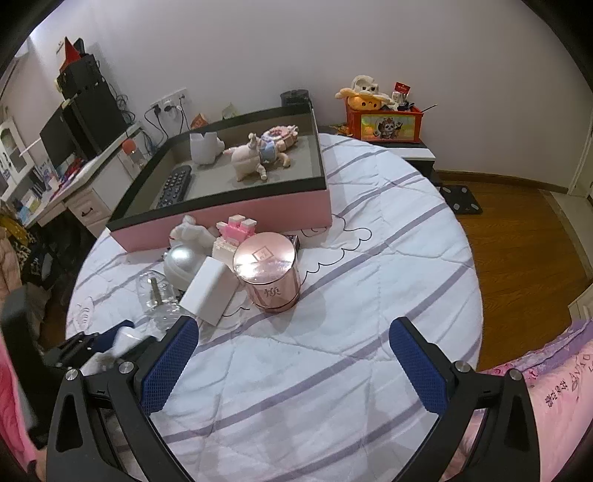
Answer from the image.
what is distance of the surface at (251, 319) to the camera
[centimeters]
The depth is 18.4 cm.
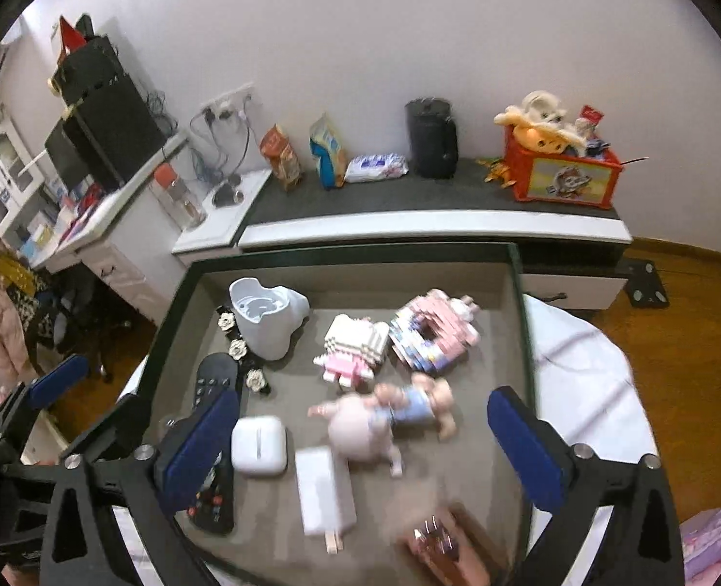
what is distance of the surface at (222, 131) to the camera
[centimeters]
The depth is 89.9 cm.
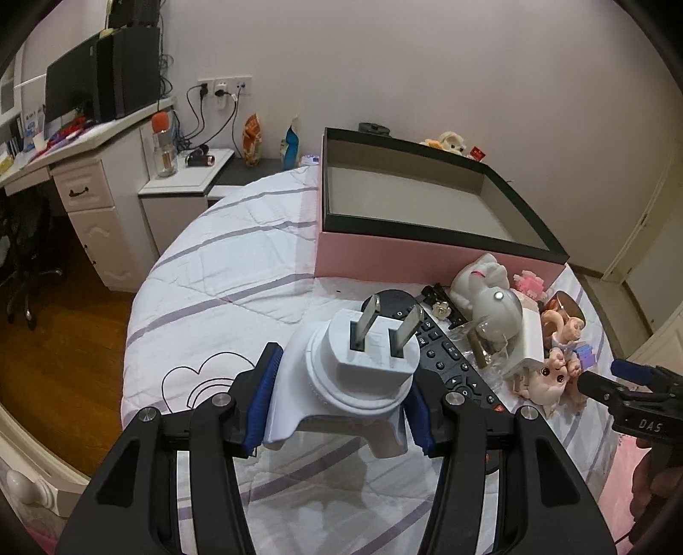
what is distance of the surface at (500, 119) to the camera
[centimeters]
The depth is 90.6 cm.
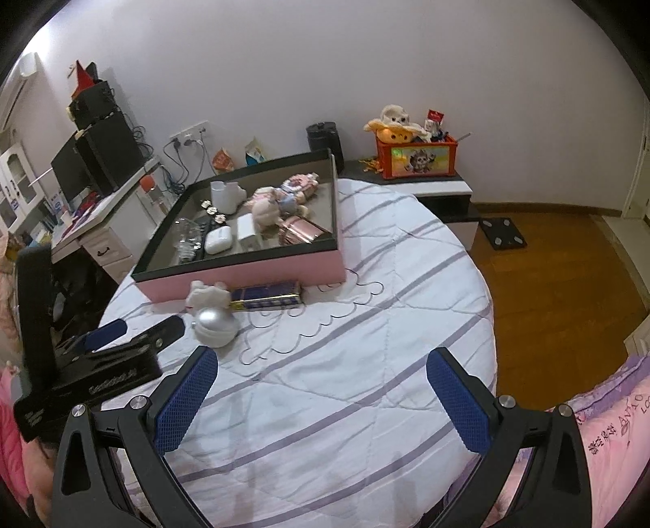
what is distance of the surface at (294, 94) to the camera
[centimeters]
The depth is 87.8 cm.
